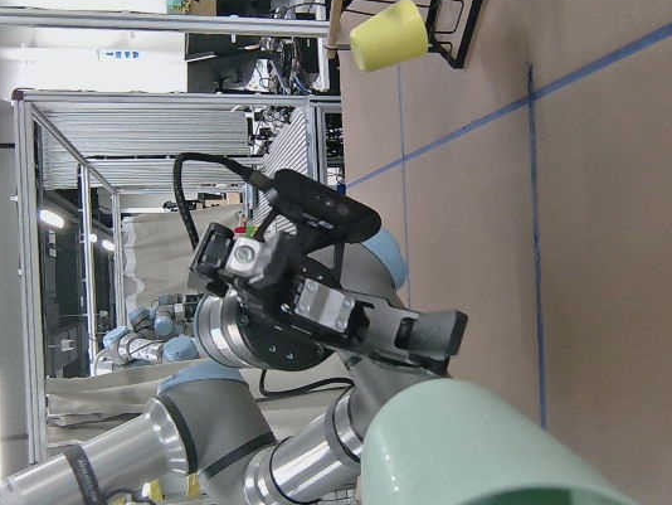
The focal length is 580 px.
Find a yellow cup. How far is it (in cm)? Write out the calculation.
Pixel: (390, 37)
Endpoints: (351, 48), (423, 22)
Apparent size = sqrt((423 - 351)^2 + (48 - 22)^2) = 77 px
Actual size ≈ 9.5 cm
Distance from the camera = focal length * actual size / apparent size = 580 * 9.5 / 77 = 71.6 cm
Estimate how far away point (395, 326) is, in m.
0.397
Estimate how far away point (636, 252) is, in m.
0.510
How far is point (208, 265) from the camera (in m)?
0.385
